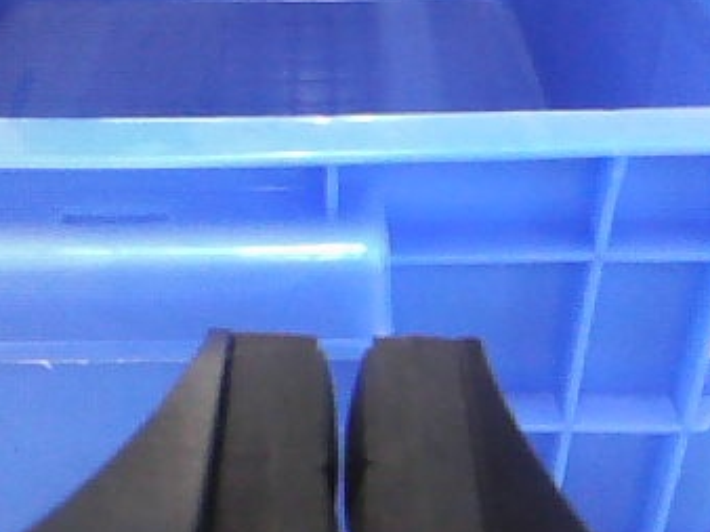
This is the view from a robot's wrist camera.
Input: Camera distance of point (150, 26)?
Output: 56.9 cm
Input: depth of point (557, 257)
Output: 20.2 cm
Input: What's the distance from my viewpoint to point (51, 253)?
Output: 19.6 cm
